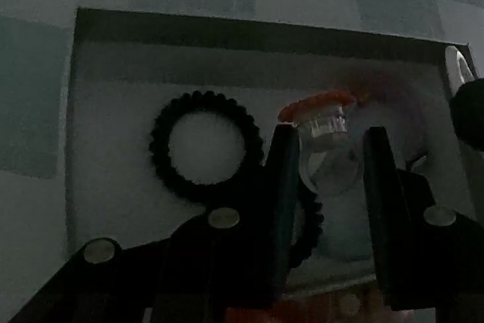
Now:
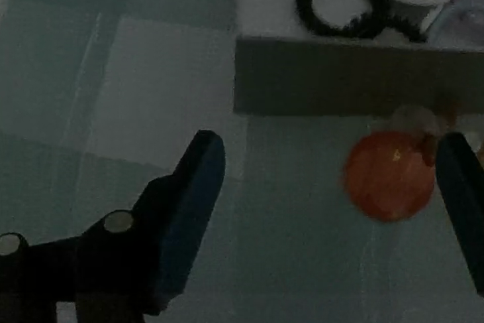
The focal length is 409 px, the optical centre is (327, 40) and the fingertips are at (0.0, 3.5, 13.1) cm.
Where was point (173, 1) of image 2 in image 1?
[4, 134]
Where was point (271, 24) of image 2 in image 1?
[116, 187]
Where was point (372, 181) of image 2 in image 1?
out of view
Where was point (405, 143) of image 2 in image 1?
[275, 315]
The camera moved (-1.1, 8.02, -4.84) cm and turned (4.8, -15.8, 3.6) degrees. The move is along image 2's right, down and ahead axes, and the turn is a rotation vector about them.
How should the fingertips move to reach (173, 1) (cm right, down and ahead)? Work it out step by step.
Match in image 1: (4, 134)
Lens distortion: too large to triangulate
Estimated depth ≈ 20.5 cm
Right of the camera ≈ -8.2 cm
Down from the camera ≈ -2.0 cm
Offset = (right, down, depth) − fingertips = (-8.2, -2.0, 20.5) − (0.0, 3.5, 13.1) = (-8.2, -5.5, 7.4) cm
Between the fingers? no
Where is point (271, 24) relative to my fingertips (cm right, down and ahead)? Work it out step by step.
Match in image 1: (116, 187)
Lens distortion: large, but it mostly cancels out here
Corrected for the turn = (116, 187) rotated by (-4.8, 15.8, -3.6) degrees = (249, 220)
Disparity in y = 220 − 24 = 196 px
Pixels from centre = 220 − 40 = 180 px
Depth = (focal length × move down − pixels from centre × move ahead) ÷ disparity = (409 × 8.02 − 180 × (-4.84)) ÷ 196 = (3280.18 − (-871.2)) ÷ 196 = 4151.38 ÷ 196 = 21.2 cm
Right of the camera = (x − centre x) × depth ÷ focal length = (271 − 327) × 21.2 ÷ 409 = -2.9 cm
Down from the camera = (y − centre y) × depth ÷ focal length = (24 − 40) × 21.2 ÷ 409 = -0.8 cm
Offset = (right, down, depth) − fingertips = (-2.9, -0.8, 21.2) − (0.0, 3.5, 13.1) = (-2.9, -4.3, 8.1) cm
Between the fingers? no
